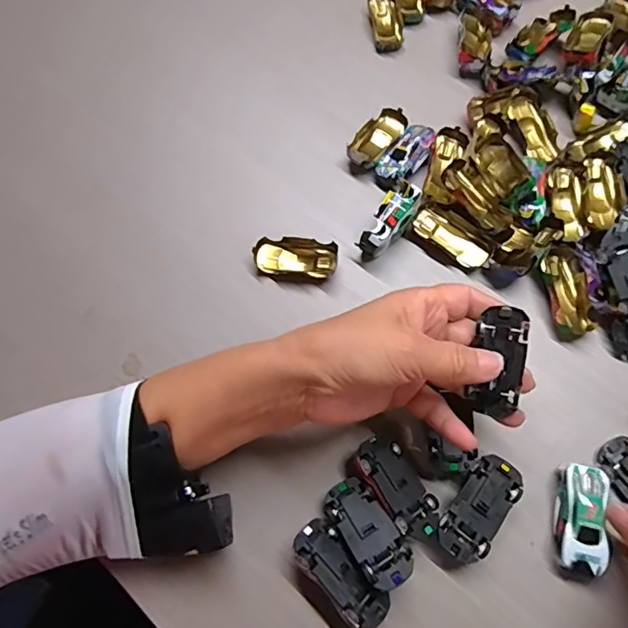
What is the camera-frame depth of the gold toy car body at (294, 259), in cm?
38.6
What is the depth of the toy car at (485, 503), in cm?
31.3
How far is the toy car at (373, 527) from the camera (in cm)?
30.7
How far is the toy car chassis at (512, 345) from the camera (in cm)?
29.7
